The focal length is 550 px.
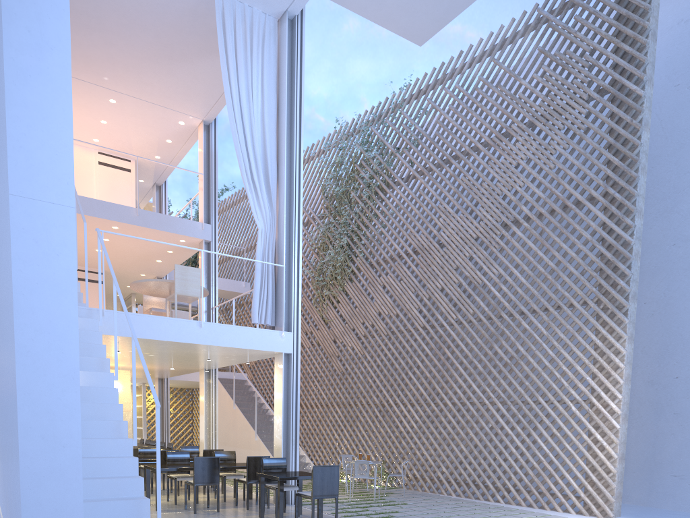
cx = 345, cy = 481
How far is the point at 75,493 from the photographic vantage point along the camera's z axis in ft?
6.42

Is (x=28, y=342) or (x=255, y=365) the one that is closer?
(x=28, y=342)

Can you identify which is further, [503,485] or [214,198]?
[214,198]

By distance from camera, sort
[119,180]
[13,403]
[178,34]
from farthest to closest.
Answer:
[119,180], [178,34], [13,403]

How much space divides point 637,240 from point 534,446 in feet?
5.61

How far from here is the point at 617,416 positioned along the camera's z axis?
14.0 ft

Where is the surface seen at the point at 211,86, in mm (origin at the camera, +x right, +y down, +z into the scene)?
(-1225, -3638, 5105)

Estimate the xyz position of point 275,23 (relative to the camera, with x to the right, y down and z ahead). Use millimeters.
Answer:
(-526, -3494, 4225)

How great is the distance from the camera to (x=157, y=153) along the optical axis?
252 inches

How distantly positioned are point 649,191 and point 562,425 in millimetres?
2330

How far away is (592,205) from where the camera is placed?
425 centimetres

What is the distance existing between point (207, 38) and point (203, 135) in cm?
129

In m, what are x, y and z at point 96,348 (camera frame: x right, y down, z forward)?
(-1.51, -0.81, 3.35)

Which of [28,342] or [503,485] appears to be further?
[503,485]

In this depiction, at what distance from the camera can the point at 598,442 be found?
4353mm

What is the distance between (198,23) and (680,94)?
13.1 feet

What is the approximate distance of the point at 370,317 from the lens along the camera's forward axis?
20.4 ft

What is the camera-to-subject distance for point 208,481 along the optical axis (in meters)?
4.06

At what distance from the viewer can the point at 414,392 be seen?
18.9 ft

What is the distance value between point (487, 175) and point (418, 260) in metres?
0.97

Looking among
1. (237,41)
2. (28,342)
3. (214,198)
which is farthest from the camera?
(214,198)

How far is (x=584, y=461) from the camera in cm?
553

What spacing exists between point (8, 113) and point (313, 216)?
5767 mm
